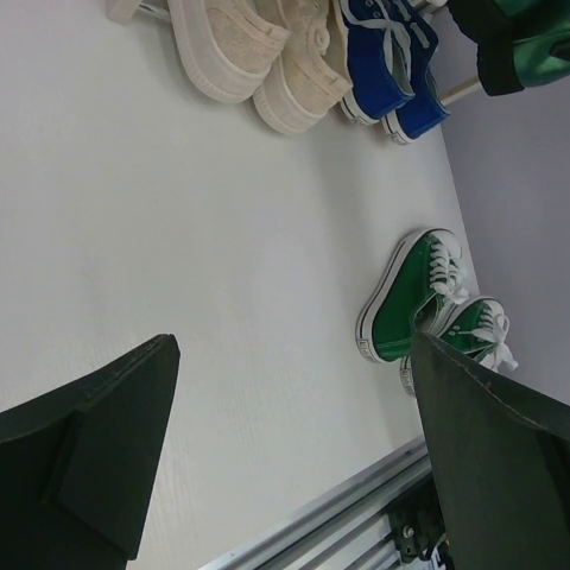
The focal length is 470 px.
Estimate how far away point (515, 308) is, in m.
0.792
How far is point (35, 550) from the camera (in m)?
0.073
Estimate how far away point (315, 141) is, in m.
0.573
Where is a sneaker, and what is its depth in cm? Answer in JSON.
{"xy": [419, 287], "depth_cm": 57.4}
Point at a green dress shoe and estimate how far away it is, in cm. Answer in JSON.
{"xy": [514, 59], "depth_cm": 46.4}
